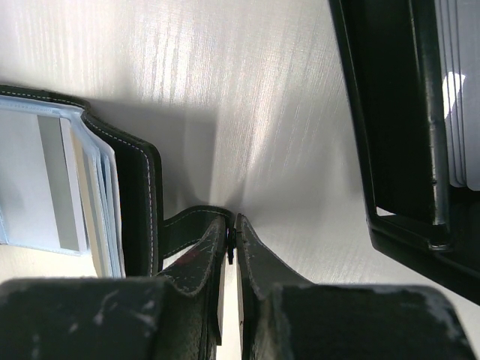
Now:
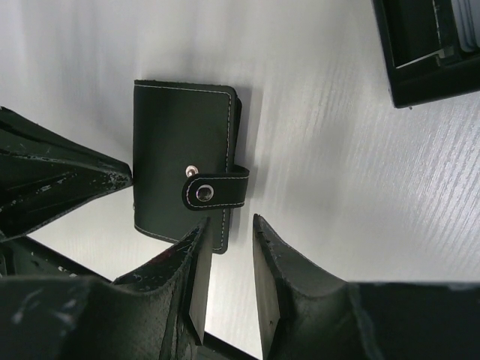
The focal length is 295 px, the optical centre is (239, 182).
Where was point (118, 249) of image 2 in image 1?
hidden
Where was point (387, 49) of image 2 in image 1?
[369, 190]
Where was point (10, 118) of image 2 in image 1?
moved
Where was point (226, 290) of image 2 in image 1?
hidden
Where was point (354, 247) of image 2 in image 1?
hidden
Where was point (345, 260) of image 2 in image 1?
hidden
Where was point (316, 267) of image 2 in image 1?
on the gripper
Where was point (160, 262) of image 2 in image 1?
on the gripper
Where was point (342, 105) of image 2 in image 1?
[312, 199]
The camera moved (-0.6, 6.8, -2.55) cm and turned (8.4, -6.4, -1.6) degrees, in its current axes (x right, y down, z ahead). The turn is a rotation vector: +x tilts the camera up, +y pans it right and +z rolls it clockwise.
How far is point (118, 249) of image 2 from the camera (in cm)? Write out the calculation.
In image 1: hidden, so can't triangulate
Depth by eye ≈ 25.4 cm
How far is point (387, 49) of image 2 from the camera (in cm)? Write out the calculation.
In image 1: (369, 190)
Lens distortion: small
Corrected for the turn = (369, 190) rotated by (-8.4, 6.4, 1.6) degrees = (412, 240)
Shift in y = 240 - 49 = 191 px
Pixels from centre = 240 - 182 = 58 px
Depth = (focal length * move down - pixels from centre * move ahead) / shift = (295 * 6.8 - 58 * (-2.55)) / 191 = (2006 - (-147.9)) / 191 = 2153.9 / 191 = 11.3 cm
